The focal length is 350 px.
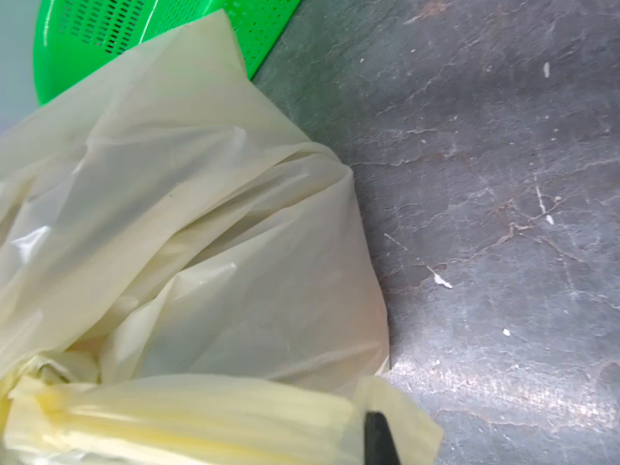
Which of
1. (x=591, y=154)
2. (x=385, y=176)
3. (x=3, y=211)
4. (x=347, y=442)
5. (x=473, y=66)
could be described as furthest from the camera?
(x=385, y=176)

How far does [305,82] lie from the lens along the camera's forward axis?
0.33m

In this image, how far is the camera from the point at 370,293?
0.852 feet

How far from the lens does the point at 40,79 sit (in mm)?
480

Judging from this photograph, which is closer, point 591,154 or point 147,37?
point 591,154

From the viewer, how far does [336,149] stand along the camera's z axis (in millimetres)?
314

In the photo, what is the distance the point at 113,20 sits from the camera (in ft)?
1.57

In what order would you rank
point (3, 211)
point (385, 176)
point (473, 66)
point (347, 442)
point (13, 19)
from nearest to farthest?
point (347, 442) < point (3, 211) < point (473, 66) < point (385, 176) < point (13, 19)

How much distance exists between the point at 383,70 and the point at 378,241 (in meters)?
0.13

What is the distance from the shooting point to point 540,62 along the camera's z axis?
206 millimetres

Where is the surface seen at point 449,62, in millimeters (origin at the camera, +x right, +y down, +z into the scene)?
(103, -117, 245)

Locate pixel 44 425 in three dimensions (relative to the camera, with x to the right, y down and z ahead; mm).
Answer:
(-78, 54, 121)

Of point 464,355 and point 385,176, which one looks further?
point 385,176

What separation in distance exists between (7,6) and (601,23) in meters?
0.61

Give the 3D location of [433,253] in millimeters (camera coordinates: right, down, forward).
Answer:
(96, 15, 259)

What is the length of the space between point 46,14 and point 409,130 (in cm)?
45.2

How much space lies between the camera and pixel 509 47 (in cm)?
21.8

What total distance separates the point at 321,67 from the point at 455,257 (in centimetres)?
19.9

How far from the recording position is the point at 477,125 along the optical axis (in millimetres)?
234

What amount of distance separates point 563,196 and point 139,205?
0.24m

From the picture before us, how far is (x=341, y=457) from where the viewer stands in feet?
0.25

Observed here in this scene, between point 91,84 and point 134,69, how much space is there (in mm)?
24

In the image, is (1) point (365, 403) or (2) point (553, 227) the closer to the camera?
(1) point (365, 403)
